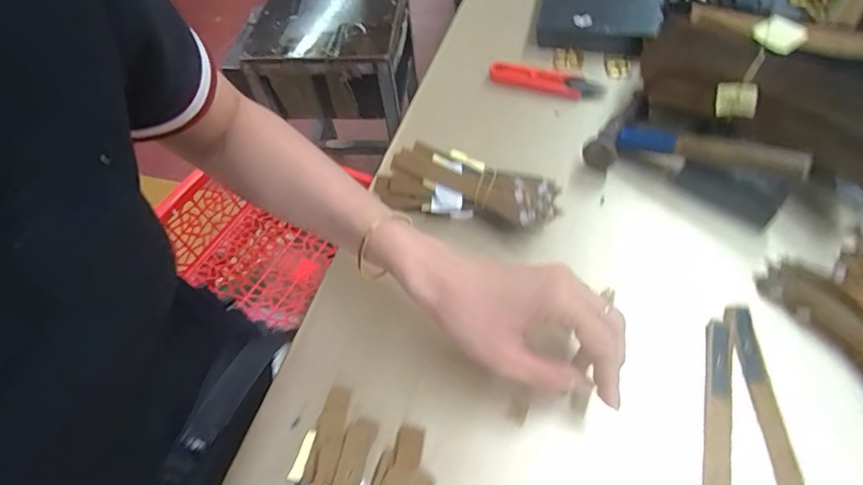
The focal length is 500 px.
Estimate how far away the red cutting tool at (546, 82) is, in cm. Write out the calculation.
Opposite edges: (489, 69), (603, 93)
Actual size parallel to the image plane ≈ 11.9 cm
Size in the image = sqrt((603 - 489)^2 + (93 - 69)^2) = 116 px
Depth = focal length * actual size / size in the image = 500 * 11.9 / 116 = 51.3 cm
